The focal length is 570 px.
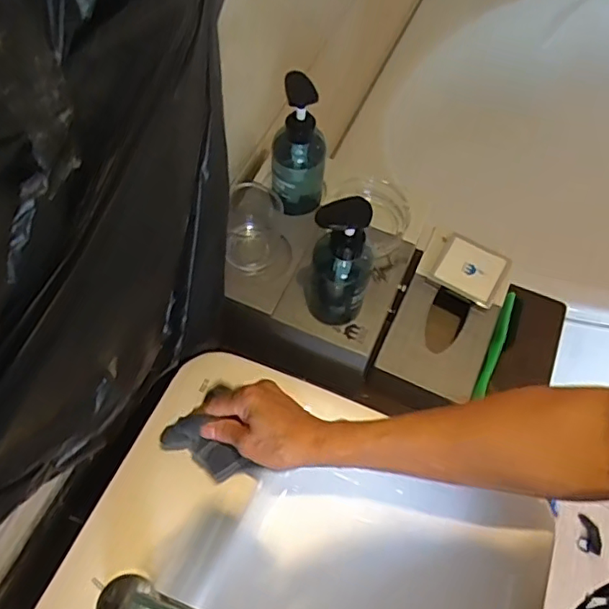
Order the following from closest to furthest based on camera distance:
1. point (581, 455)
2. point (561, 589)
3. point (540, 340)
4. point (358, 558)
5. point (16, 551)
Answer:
point (581, 455) < point (16, 551) < point (358, 558) < point (540, 340) < point (561, 589)

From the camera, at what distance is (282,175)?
0.685 m

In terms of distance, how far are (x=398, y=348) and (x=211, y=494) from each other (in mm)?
277

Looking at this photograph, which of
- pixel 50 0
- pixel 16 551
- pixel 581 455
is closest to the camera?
pixel 50 0

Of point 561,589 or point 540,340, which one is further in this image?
point 561,589

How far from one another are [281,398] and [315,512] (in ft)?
0.643

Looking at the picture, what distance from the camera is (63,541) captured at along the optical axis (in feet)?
2.030

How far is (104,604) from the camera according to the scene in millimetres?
437

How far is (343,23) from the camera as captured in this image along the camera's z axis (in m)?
1.504

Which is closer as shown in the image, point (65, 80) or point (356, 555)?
point (65, 80)

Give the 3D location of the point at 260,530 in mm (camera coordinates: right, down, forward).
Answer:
(-51, 262, 664)

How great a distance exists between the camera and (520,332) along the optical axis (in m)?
0.794

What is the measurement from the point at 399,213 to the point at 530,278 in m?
0.467

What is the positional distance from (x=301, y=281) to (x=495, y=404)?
30.5 cm

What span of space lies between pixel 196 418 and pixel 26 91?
0.360 meters

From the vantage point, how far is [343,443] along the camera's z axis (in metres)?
0.497

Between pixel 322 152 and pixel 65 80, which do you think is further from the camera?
pixel 322 152

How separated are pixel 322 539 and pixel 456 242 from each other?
0.414 meters

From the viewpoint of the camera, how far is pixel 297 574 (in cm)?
65.6

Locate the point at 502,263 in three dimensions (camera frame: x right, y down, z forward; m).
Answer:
(0.266, -0.055, 0.770)

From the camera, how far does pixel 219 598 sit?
65.2 cm

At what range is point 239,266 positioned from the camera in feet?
2.227

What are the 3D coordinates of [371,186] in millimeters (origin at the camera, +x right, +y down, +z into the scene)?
(85, -151, 734)
